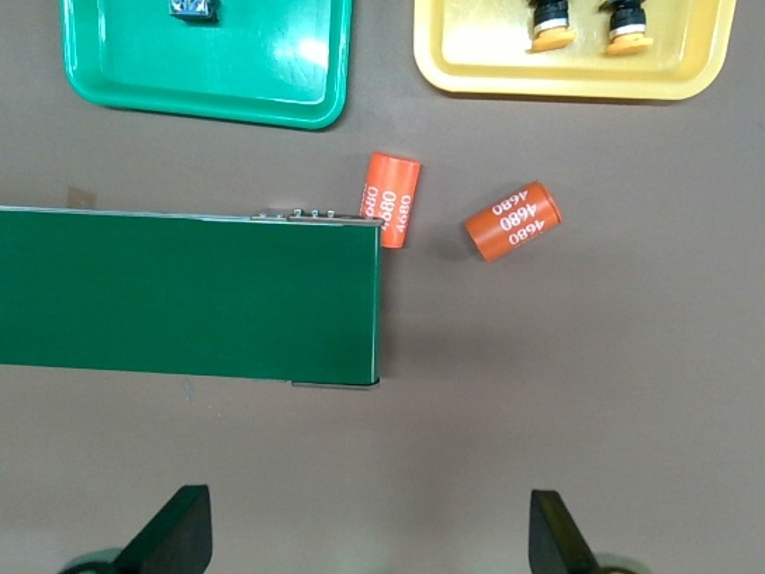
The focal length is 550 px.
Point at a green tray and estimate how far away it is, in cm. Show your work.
Position in the image: (269, 64)
Endpoints: (63, 47), (348, 47)
Span in pixels = 348 − 63 = 285 px
Physical span ≈ 25.3 cm
Distance = focal length × physical span ÷ span in pixels = 550 × 25.3 ÷ 285 = 48.8 cm
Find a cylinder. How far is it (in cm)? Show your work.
Position in the image: (525, 214)
Endpoints: (474, 242), (552, 199)
Span in pixels = √((552 − 474)² + (242 − 199)²) = 89 px
Physical span ≈ 7.9 cm
Distance = focal length × physical span ÷ span in pixels = 550 × 7.9 ÷ 89 = 48.8 cm
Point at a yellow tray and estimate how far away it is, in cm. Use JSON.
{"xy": [471, 13], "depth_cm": 47.9}
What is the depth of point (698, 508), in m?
0.619
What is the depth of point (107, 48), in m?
0.499
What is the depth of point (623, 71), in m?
0.485
